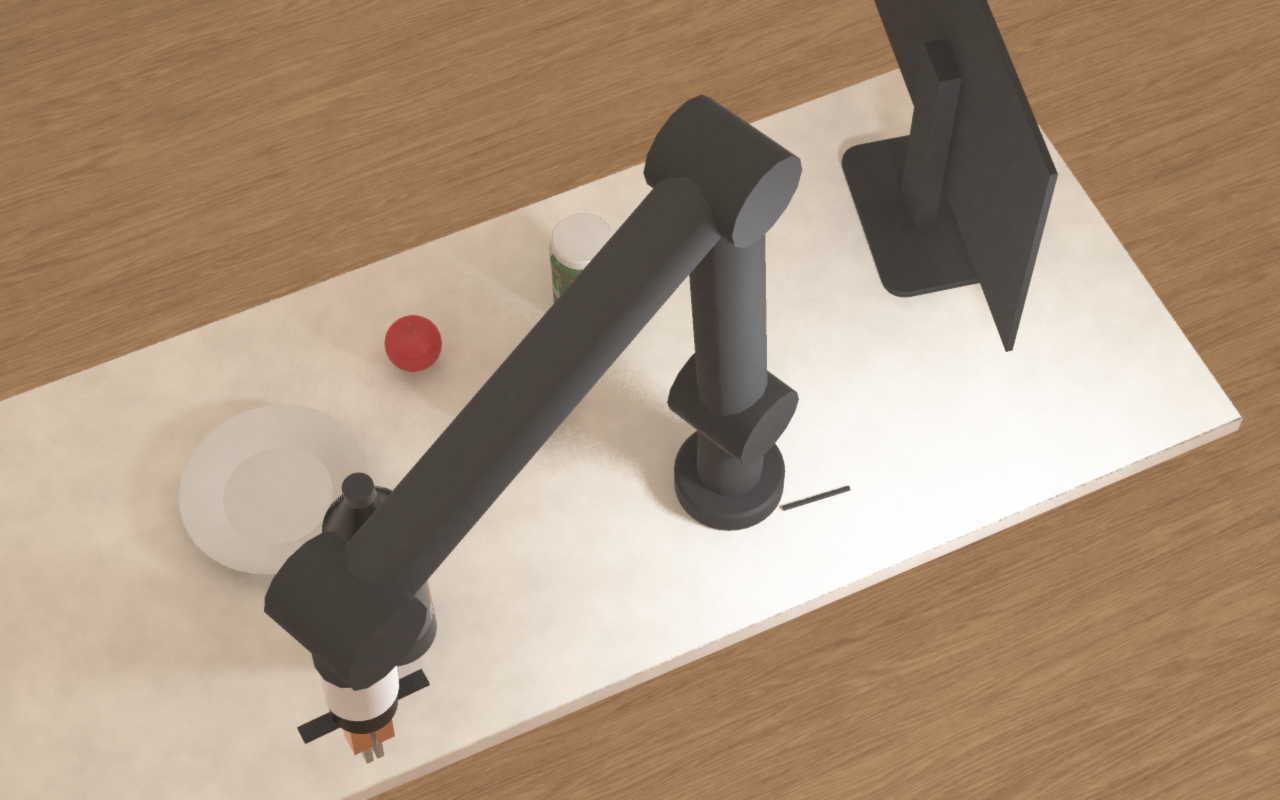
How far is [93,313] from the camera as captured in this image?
3582mm

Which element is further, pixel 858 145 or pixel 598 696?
pixel 858 145

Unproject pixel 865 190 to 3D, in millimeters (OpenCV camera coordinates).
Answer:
(265, -246, 2510)

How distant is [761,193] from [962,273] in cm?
73.6

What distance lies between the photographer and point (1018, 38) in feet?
12.67

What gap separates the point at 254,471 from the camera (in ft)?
7.66

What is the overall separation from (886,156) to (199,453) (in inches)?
34.35

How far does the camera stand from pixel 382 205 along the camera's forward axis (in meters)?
3.69

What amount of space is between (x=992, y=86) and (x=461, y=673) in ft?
2.66

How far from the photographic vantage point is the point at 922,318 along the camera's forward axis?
7.970 ft

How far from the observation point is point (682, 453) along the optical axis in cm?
230.3

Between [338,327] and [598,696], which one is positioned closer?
[598,696]

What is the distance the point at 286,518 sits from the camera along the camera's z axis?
2.30 metres

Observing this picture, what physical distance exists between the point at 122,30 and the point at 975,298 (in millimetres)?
2048

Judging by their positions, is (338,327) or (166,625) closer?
(166,625)

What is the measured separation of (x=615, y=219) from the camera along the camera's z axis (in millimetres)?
2506

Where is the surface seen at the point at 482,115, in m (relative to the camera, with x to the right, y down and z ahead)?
(-0.279, -0.505, 3.787)
